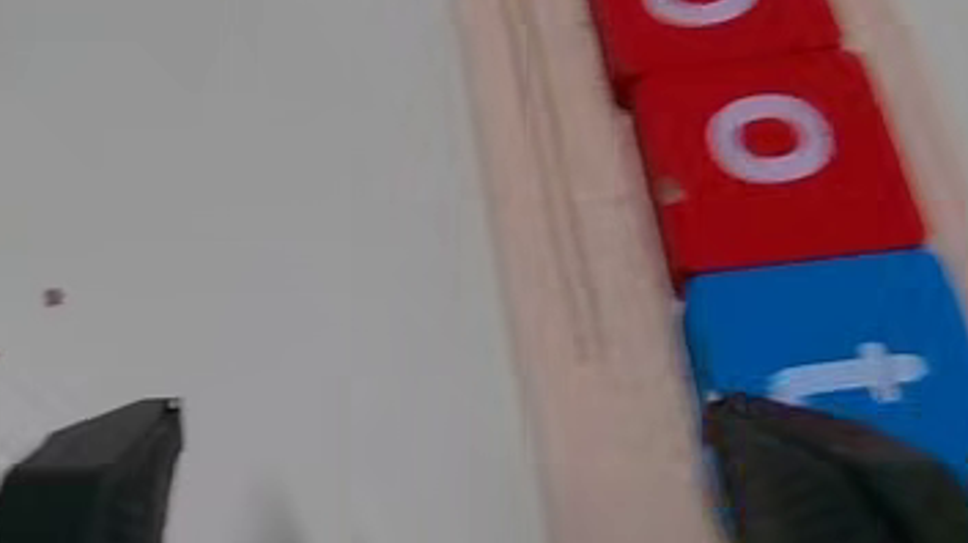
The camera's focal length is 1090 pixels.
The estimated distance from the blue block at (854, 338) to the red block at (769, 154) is 1 inch.
